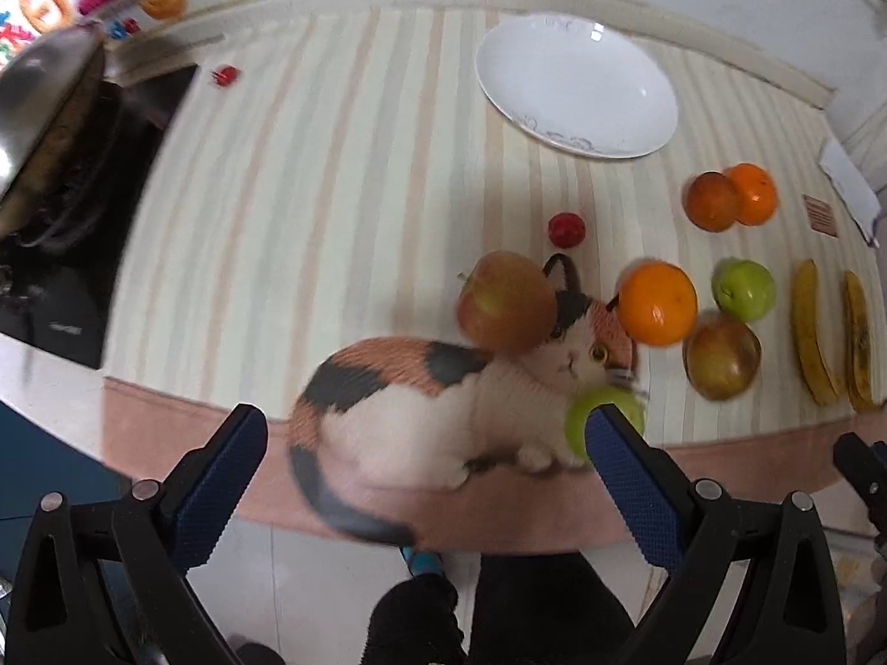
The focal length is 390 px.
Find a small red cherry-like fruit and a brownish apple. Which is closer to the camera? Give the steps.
Small red cherry-like fruit: pixel (567, 230), depth ≈ 26.8 cm
Brownish apple: pixel (508, 301), depth ≈ 23.3 cm
Depths: 23.3 < 26.8
Answer: brownish apple
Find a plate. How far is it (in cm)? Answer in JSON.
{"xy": [571, 81], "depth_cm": 31.5}
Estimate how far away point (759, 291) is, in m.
0.217
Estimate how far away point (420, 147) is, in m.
0.306
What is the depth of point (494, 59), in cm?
32.2
